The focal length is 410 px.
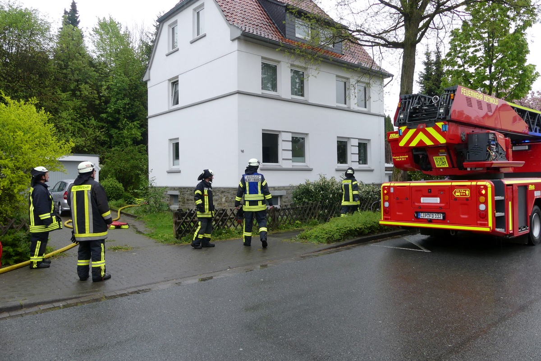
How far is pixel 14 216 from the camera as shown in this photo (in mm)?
8875

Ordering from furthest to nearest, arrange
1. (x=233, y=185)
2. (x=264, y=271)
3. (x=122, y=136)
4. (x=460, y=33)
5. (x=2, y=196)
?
1. (x=122, y=136)
2. (x=460, y=33)
3. (x=233, y=185)
4. (x=2, y=196)
5. (x=264, y=271)

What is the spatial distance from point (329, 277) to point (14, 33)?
2987 cm

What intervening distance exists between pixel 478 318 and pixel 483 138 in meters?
5.17

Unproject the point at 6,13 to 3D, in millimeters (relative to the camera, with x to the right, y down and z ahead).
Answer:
(-18034, -11392, 28188)

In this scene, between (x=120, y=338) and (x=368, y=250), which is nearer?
(x=120, y=338)

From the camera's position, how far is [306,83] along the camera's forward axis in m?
16.8

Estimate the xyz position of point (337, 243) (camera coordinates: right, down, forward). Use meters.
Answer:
(1.59, 1.50, 9.83)

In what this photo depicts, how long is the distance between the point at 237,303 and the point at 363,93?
16.5 m

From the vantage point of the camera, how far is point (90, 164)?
6746mm

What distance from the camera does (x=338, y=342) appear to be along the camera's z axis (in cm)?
398

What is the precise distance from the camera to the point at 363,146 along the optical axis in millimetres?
19797

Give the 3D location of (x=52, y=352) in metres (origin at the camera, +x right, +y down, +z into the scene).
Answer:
(-2.06, 1.63, 3.91)

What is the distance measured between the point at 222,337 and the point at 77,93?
30504 mm

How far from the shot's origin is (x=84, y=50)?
3431 centimetres

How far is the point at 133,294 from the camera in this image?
5.98 meters

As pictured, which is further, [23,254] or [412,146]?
[412,146]

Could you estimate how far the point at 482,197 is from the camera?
8.00 meters

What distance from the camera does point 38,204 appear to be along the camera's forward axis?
24.6 feet

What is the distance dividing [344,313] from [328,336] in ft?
2.41

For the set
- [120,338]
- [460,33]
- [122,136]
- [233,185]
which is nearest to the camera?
[120,338]

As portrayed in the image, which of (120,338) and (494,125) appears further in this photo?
(494,125)

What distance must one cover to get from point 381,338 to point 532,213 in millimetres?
6983
